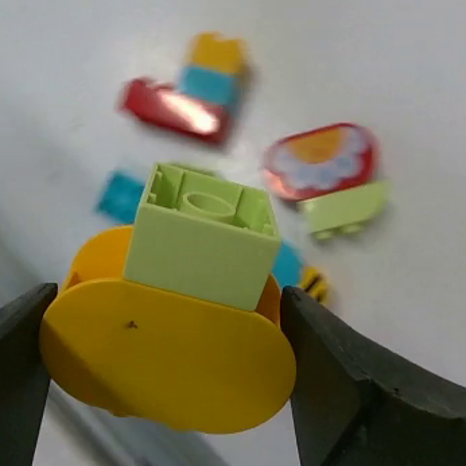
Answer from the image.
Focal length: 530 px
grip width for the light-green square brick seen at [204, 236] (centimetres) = 3
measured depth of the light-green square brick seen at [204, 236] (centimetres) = 11
